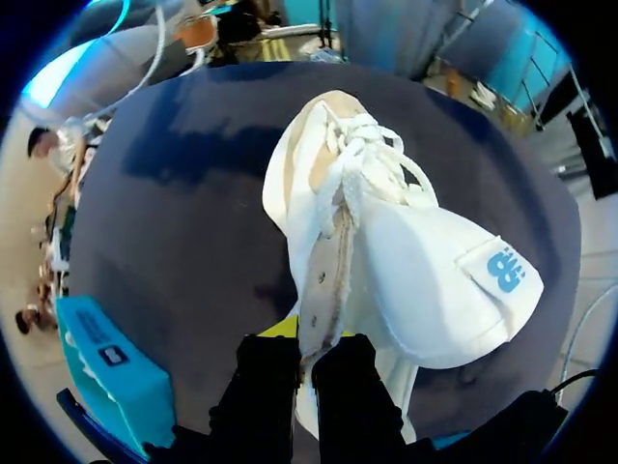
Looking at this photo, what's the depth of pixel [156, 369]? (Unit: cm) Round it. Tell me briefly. In this image, the depth of pixel [156, 369] is roughly 24 cm.
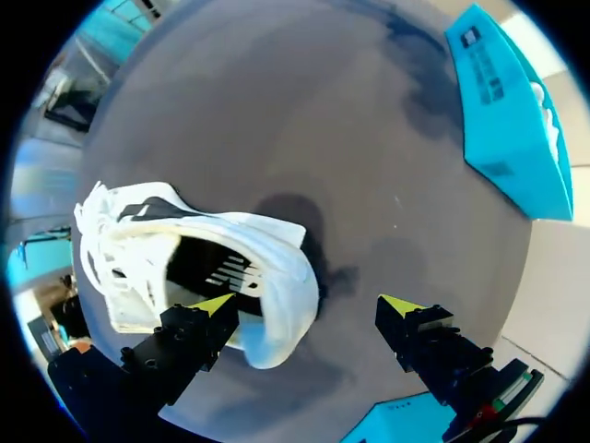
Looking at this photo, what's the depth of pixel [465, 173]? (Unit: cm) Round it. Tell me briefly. In this image, the depth of pixel [465, 173] is roughly 19 cm.
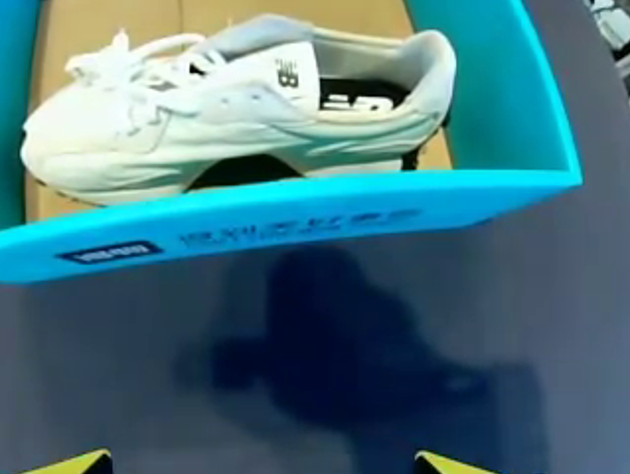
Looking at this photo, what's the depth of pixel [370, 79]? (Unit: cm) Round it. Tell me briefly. In this image, the depth of pixel [370, 79] is roughly 28 cm.
